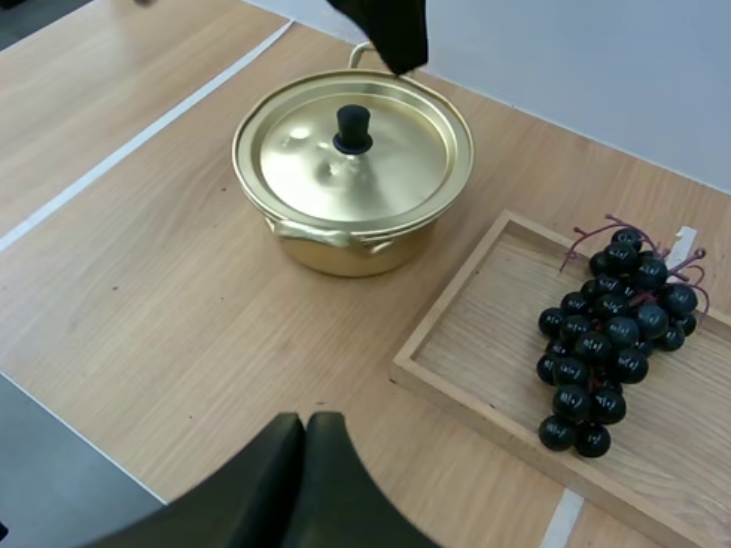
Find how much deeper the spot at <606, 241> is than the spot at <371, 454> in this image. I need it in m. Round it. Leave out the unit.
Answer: 0.10
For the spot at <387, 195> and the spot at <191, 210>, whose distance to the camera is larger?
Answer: spot at <191, 210>
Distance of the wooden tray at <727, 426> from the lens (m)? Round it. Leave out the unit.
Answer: 0.35
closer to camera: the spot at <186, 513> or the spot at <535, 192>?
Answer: spot at <186, 513>
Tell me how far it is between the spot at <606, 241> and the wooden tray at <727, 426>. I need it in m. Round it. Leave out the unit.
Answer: 0.16
